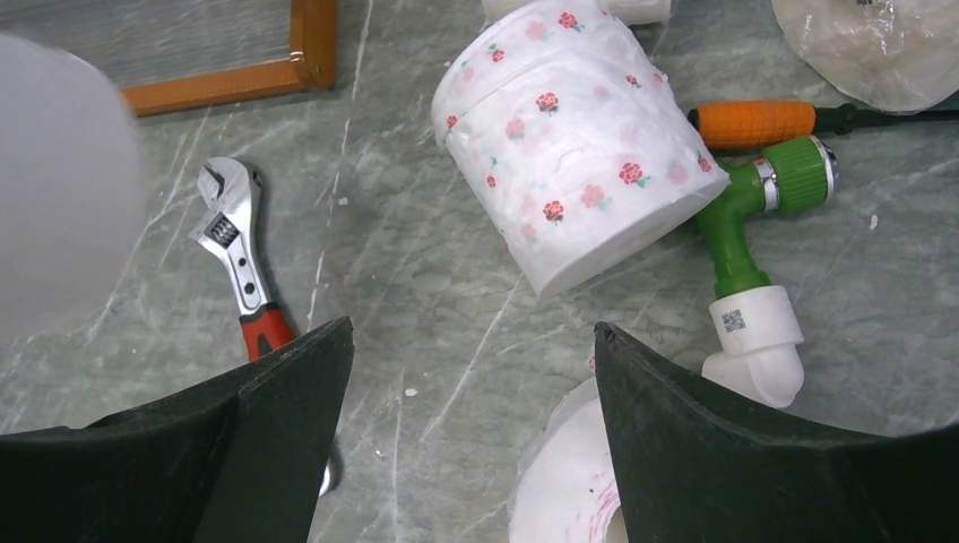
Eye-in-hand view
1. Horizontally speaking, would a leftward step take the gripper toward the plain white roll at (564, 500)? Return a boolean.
false
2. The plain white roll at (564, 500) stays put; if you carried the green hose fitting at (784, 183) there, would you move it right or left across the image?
left
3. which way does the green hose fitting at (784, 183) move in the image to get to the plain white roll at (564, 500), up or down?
down
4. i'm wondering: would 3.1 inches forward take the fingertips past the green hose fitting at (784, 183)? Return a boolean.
false
